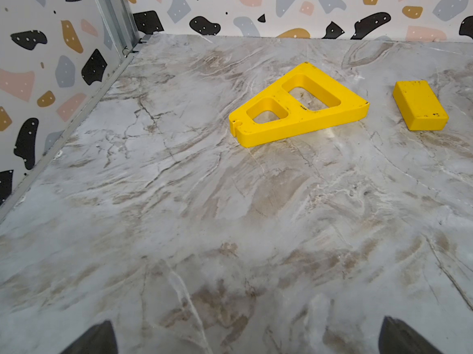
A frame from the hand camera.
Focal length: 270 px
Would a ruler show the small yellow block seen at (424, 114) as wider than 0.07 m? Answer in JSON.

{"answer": false}

